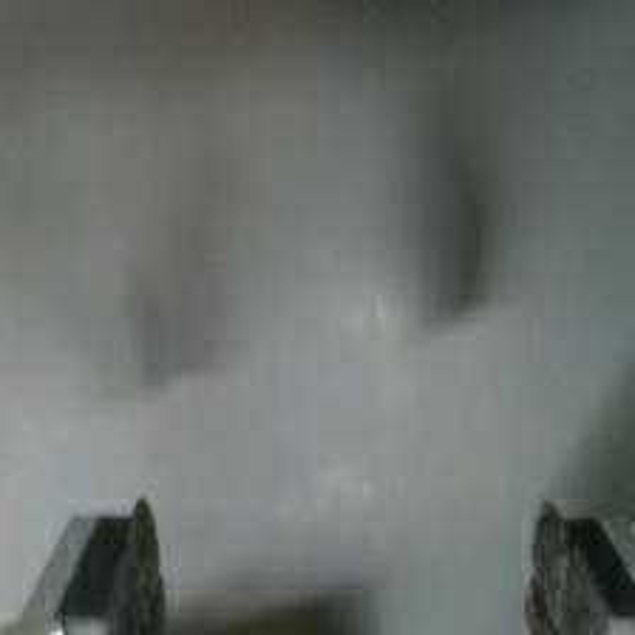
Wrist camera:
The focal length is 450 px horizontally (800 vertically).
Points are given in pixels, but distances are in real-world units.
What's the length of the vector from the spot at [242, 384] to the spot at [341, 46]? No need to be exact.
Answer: 0.04 m.
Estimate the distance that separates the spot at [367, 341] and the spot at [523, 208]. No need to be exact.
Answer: 0.04 m.
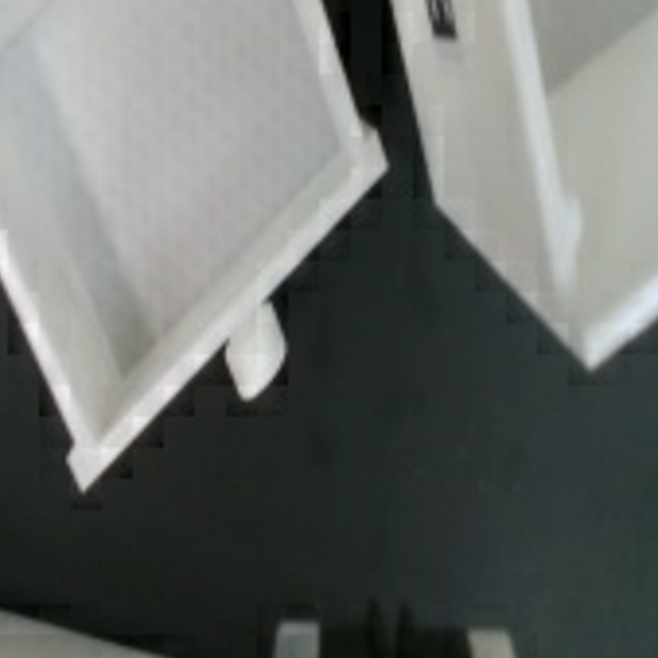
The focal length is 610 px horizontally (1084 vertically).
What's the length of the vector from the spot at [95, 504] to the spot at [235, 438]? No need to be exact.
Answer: 0.05 m.
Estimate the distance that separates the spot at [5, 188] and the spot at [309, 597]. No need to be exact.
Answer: 0.14 m.
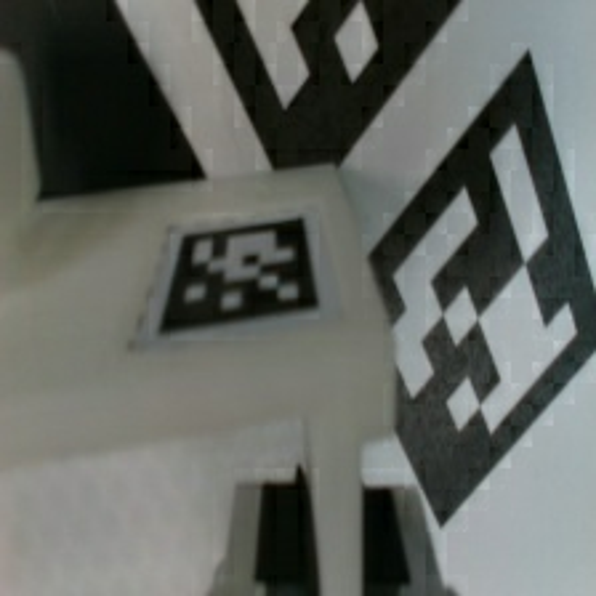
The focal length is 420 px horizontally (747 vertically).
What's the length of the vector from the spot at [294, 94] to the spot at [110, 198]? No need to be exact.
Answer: 0.04 m.
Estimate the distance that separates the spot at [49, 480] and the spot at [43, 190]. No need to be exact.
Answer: 0.04 m.
